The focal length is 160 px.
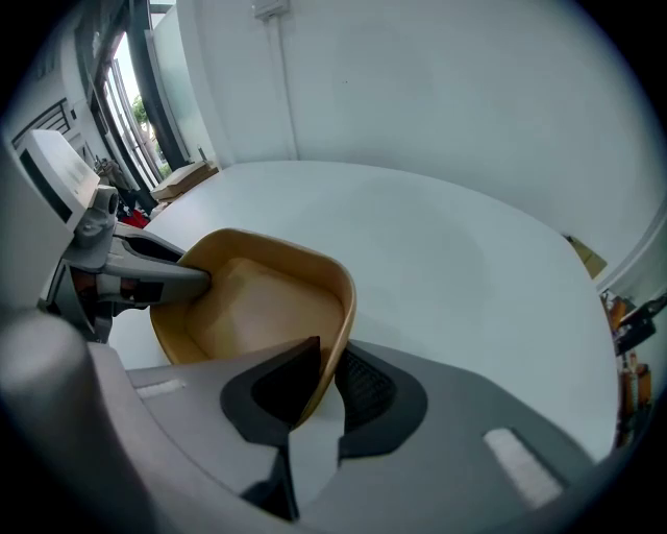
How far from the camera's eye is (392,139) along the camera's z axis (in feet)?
1.070

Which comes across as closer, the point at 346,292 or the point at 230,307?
the point at 346,292

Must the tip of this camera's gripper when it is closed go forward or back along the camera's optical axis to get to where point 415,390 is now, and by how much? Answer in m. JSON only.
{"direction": "back", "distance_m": 0.059}

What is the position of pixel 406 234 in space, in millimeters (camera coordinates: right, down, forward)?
(97, -38, 193)

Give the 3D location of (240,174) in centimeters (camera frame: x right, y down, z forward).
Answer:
(-27.7, -26.6, 39.6)

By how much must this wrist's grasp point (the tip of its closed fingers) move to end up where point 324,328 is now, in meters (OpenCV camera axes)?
(0.000, -0.001, 0.015)

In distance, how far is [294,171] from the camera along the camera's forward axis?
0.354 metres

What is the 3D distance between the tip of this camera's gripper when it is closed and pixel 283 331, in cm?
3.8

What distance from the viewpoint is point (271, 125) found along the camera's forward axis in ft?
1.230

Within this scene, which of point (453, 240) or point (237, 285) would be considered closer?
point (237, 285)

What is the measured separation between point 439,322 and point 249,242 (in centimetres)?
19.2

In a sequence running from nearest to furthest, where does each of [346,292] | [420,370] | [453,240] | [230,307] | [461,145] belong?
[420,370] → [346,292] → [230,307] → [453,240] → [461,145]

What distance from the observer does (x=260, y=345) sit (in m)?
0.120

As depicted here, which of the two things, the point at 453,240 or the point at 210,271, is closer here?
the point at 210,271

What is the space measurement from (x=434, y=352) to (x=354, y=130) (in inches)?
18.97

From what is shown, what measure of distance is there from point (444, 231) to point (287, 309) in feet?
0.730

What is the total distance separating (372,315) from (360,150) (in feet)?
1.421

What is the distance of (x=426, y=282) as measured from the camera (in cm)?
14.8

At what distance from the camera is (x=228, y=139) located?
0.421m

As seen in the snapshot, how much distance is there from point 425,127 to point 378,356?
470 millimetres

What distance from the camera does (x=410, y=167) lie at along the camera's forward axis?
1.186ft

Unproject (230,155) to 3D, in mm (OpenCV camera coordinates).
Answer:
(-387, -409, 468)

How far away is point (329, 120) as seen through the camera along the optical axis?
1.098 ft

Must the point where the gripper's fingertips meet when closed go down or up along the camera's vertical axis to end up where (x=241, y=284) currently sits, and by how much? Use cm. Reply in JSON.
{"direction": "up", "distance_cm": 3.2}

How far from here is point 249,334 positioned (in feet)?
0.406

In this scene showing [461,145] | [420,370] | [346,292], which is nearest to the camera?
[420,370]

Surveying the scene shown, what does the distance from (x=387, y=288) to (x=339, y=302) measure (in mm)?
53
